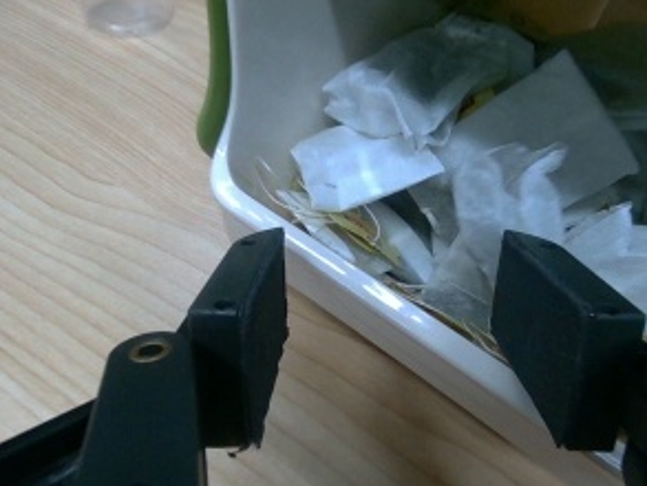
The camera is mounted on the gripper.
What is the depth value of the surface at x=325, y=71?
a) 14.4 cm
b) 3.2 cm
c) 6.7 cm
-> a
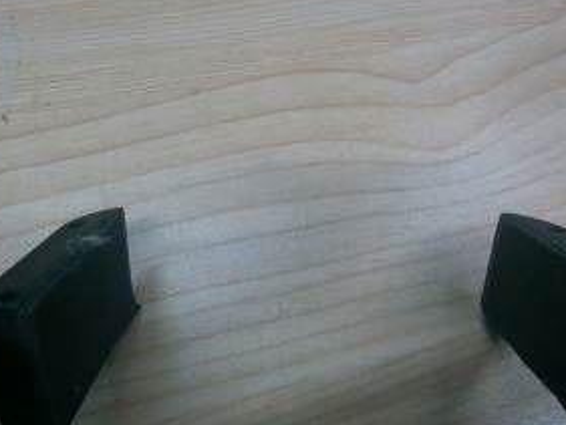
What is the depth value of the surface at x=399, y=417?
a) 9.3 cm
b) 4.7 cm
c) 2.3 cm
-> a
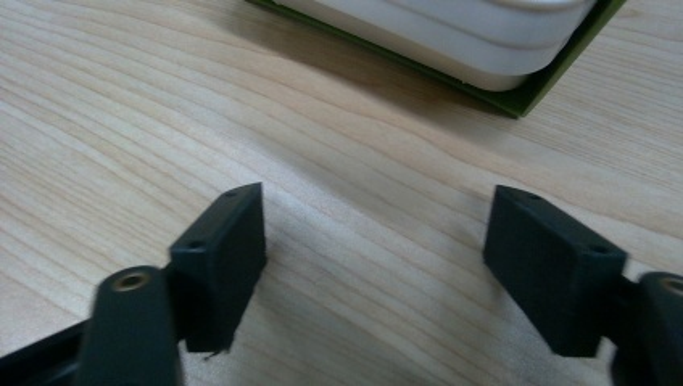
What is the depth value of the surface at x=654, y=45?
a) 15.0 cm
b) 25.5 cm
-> a
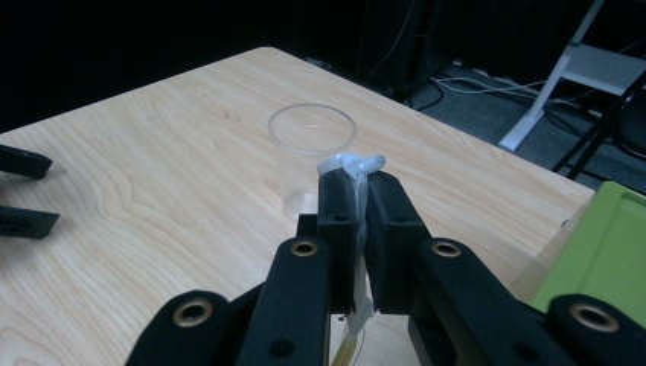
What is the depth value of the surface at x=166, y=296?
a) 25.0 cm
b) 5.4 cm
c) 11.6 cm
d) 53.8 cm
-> a
